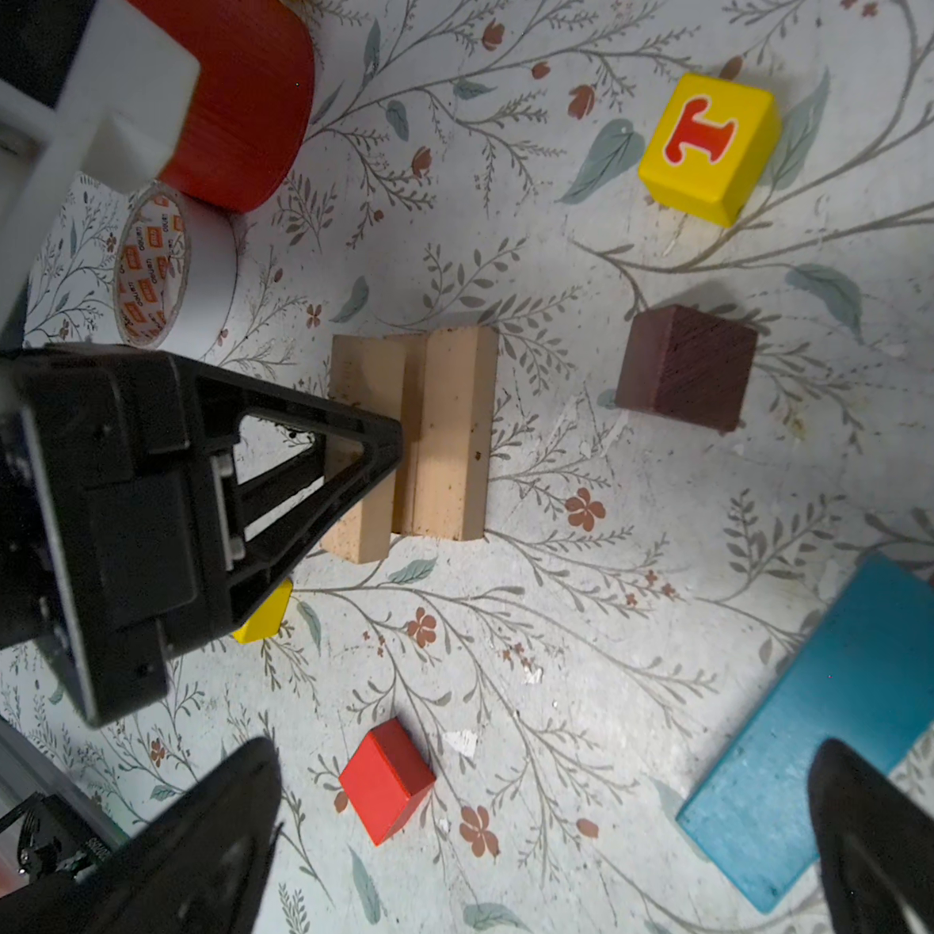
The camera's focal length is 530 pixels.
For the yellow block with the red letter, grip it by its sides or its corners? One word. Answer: Sides
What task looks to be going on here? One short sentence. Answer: A robot arm seems to be handling a light wooden block on a table of scattered blocks.
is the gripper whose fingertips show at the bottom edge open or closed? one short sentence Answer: It's open, with its two fingers wide apart.
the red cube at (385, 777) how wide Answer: About 34mm.
